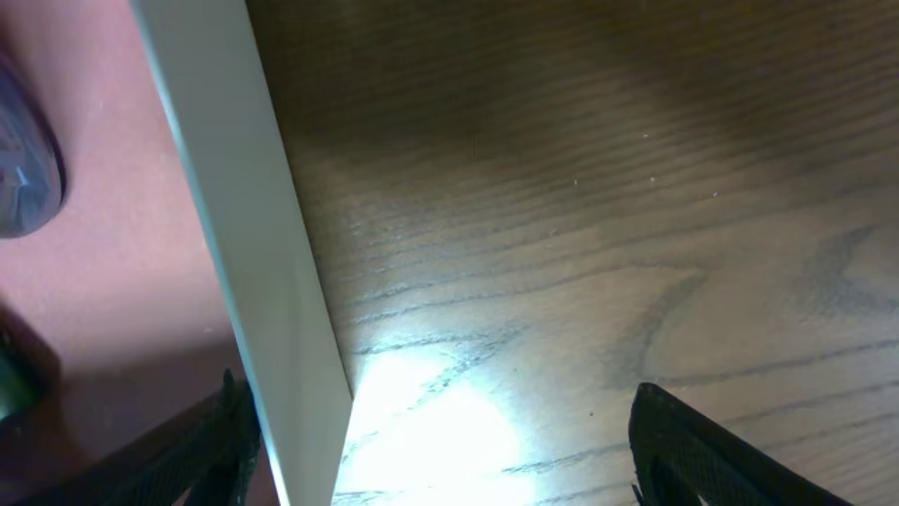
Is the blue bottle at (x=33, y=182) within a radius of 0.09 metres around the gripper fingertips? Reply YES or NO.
NO
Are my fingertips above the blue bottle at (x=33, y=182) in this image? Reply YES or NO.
NO
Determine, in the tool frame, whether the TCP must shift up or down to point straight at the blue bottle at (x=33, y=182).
up
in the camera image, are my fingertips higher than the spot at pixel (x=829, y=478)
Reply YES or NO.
YES
